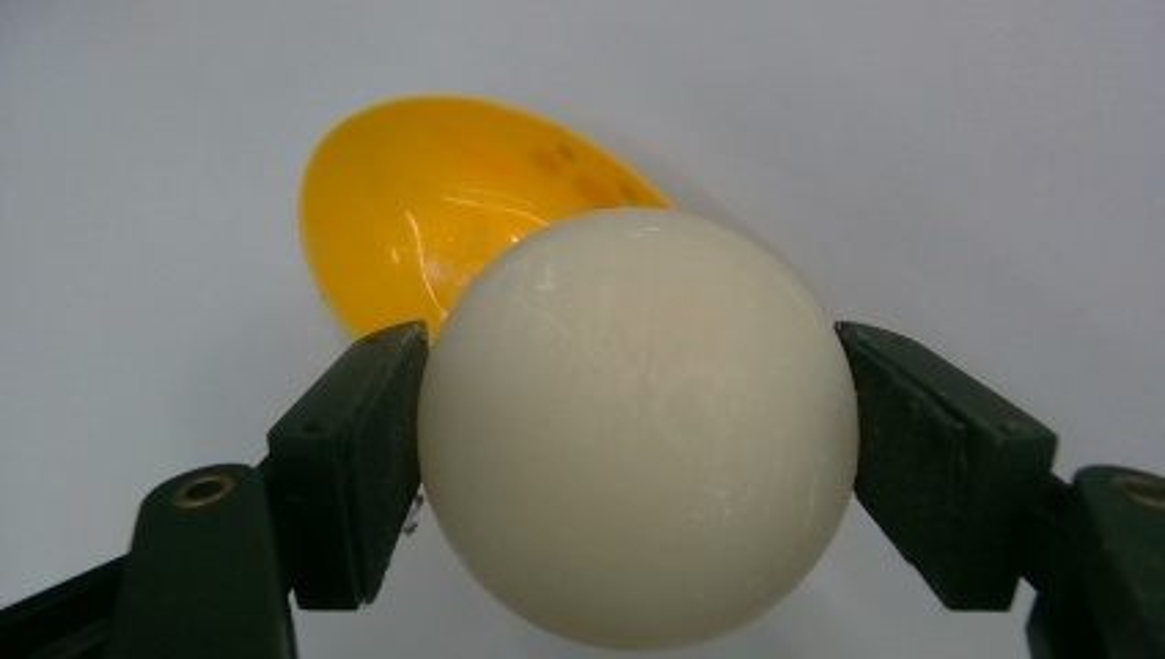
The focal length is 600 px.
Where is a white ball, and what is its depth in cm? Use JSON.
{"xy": [641, 405], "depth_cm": 7.8}
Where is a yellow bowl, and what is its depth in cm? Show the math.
Location: (443, 171)
Endpoints: (313, 271), (567, 129)
Size in pixels = √((567 - 313)² + (271 - 129)²) = 291 px
Real size ≈ 7.6 cm
Distance = focal length · real size / size in pixels = 600 · 7.6 / 291 = 15.7 cm
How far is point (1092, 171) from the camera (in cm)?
18.8
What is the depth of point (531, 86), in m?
0.225
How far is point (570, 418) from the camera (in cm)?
7.9
